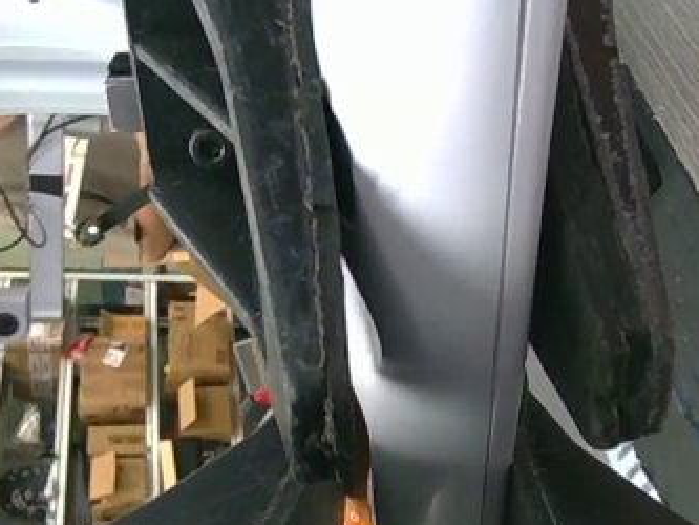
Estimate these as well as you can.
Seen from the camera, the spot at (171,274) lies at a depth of 431.4cm.
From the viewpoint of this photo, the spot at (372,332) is 9.1cm away.
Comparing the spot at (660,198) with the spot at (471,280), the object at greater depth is the spot at (660,198).
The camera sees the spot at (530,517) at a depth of 8.0cm.
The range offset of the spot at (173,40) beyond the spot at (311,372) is 5.2cm.
